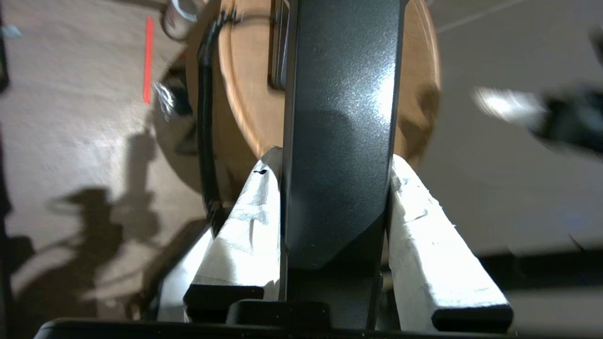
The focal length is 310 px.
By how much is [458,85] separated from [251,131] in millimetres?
854

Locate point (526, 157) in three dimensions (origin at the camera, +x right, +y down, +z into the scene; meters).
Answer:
(0.613, -0.040, 0.819)

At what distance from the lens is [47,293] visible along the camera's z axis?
0.710 meters

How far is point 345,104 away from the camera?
107 millimetres

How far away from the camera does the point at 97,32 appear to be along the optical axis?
0.763 m

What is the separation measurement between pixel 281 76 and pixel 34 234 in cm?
74.4

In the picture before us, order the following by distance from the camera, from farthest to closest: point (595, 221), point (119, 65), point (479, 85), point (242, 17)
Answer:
point (479, 85) → point (119, 65) → point (595, 221) → point (242, 17)

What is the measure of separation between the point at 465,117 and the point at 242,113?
0.846m

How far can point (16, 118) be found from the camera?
67.4 cm

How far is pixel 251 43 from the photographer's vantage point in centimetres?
35.0

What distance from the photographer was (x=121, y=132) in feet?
2.589

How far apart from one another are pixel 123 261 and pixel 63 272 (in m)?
0.128

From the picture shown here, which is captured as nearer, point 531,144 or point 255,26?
point 255,26

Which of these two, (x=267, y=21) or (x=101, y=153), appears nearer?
(x=267, y=21)

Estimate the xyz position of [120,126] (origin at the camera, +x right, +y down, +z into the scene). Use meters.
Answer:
(-0.482, -0.121, 0.788)

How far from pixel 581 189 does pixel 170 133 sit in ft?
3.542

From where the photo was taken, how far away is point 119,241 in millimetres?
792

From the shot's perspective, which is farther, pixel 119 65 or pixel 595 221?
pixel 119 65

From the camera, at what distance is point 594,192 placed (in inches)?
28.02

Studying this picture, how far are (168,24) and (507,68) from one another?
37.41 inches

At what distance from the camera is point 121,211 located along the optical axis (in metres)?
0.791

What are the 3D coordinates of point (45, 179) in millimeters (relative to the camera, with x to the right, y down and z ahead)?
(-607, 16, 702)

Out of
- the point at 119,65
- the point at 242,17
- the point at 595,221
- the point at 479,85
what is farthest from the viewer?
the point at 479,85
